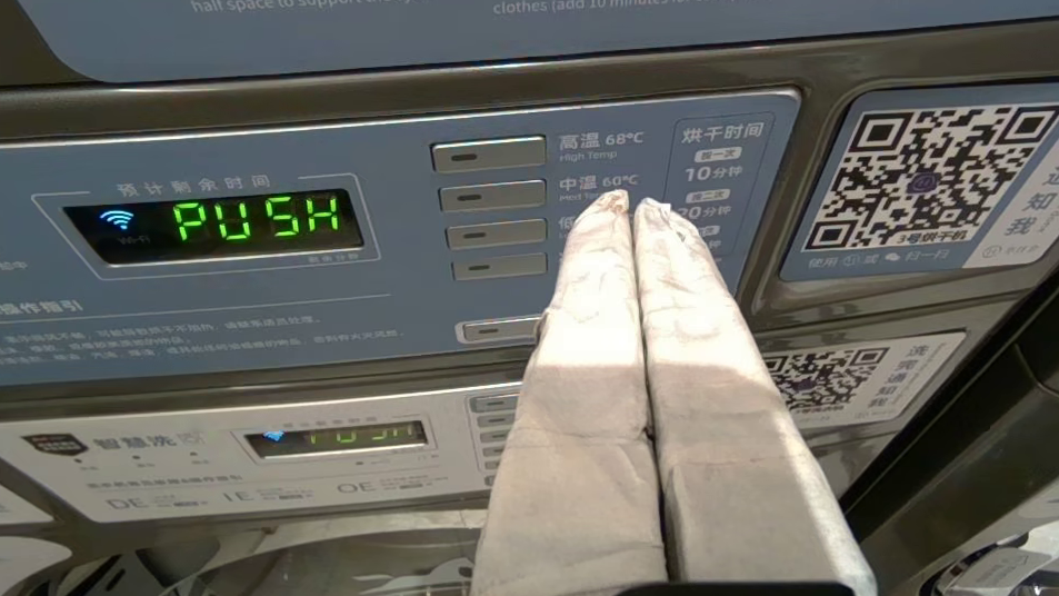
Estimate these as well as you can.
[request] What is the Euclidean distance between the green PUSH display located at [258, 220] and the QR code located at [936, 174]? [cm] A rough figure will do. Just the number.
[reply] 20
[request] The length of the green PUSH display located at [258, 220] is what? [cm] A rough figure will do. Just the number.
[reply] 7
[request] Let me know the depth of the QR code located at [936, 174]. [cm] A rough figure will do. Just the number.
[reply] 22
